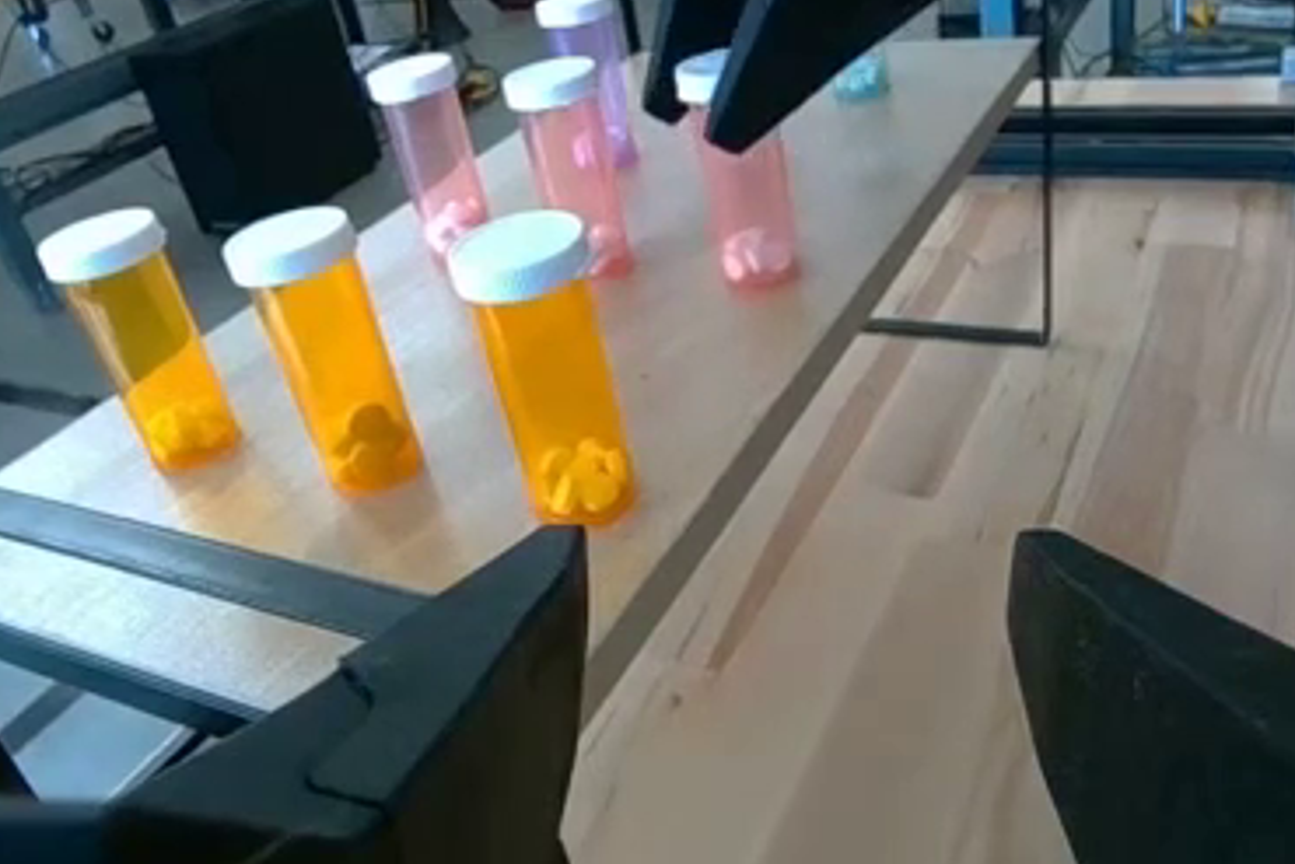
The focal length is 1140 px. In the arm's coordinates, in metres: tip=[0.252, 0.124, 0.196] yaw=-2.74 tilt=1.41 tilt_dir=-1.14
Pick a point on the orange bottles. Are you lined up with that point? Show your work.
Orange bottles: at (544, 362)
Going straight down, the gripper lands: below the picture
Gap right in the picture: about -0.048 m
Gap up in the picture: about 0.106 m
Picture right, in the arm's axes = (cos(yaw), sin(yaw)) = (cos(-2.74), sin(-2.74)) = (-0.920, -0.391)
Picture up, in the arm's axes = (-sin(yaw), cos(yaw)) = (0.391, -0.920)
Move = gap right * picture right + gap up * picture up = -0.048 * (-0.920, -0.391) + 0.106 * (0.391, -0.920) = (0.086, -0.079) m
Target = tip + move = (0.252, 0.124) + (0.086, -0.079) = (0.338, 0.045) m
Length of the move = sqrt(0.086^2 + (-0.079)^2) = 0.117 m
Lined up (within 0.02 m)? 0.117 >= 0.02, so no
